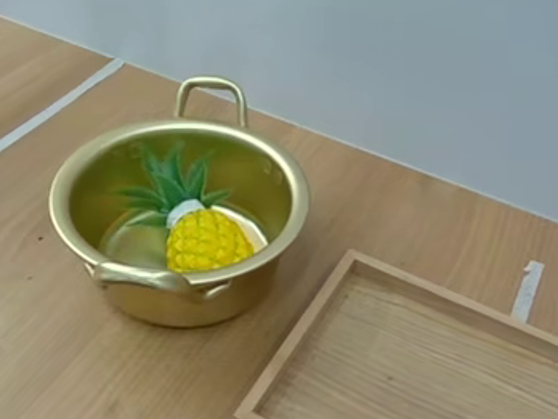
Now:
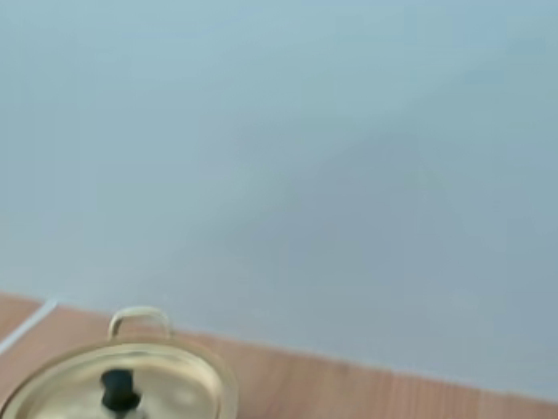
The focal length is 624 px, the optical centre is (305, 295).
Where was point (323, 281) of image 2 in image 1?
[424, 78]
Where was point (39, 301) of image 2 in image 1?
[105, 57]
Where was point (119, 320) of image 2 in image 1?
[188, 89]
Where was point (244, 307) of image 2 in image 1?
[328, 96]
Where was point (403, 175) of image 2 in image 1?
out of view
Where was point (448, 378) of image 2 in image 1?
[541, 212]
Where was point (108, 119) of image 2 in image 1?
out of view
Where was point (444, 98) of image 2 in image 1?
out of view
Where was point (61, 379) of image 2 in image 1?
[121, 146]
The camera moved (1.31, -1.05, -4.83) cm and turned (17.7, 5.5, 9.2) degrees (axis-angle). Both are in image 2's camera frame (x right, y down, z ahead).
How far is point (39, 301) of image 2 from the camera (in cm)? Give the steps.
Match in image 1: (105, 57)
Lens distortion: small
With the camera's turn undone = (105, 57) rotated by (-17.7, -5.5, -9.2) degrees = (31, 293)
Disparity in x = 31 - 39 = -8 px, too small to triangulate
Depth ≈ 69.7 cm
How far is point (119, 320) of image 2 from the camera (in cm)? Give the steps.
Match in image 1: (188, 89)
Lens distortion: small
With the camera's turn undone = (188, 89) rotated by (-17.7, -5.5, -9.2) degrees = (116, 311)
Disparity in y = 311 - 320 = -9 px, too small to triangulate
Depth ≈ 52.3 cm
